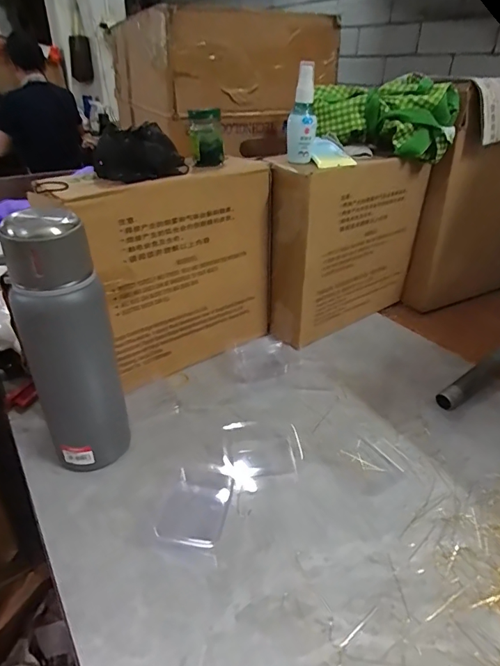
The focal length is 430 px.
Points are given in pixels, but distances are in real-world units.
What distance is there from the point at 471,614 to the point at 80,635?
31.5cm

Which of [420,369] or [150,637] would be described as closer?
[150,637]

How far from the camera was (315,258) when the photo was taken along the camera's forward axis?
2.018ft

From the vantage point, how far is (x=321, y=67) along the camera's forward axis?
75.8cm

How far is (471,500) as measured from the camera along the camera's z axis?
1.470 ft

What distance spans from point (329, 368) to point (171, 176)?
13.66 inches

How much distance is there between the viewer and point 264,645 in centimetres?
34.1

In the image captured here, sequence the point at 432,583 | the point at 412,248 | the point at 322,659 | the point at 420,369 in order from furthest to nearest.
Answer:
the point at 412,248 > the point at 420,369 > the point at 432,583 > the point at 322,659

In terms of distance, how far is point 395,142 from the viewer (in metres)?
0.620

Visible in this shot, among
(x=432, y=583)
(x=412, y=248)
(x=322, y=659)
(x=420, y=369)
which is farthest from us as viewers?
(x=412, y=248)

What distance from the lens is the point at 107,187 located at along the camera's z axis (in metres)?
0.475

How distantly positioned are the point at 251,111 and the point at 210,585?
72.0 centimetres

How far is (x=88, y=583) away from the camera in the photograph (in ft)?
1.244

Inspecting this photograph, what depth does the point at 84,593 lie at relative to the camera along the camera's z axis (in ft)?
1.222

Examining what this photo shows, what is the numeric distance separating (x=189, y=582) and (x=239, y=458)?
145mm

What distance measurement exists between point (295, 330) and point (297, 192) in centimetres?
21.0

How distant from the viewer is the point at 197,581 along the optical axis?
1.252 feet

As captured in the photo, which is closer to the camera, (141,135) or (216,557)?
(216,557)

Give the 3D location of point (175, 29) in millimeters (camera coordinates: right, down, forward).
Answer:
(-115, -466, 644)

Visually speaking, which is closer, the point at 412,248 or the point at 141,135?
the point at 141,135

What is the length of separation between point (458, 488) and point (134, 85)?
968 millimetres

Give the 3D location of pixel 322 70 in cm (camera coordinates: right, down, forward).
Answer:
(13.1, -47.8, 76.1)

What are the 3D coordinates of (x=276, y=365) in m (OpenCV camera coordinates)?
(0.039, 0.048, 0.626)
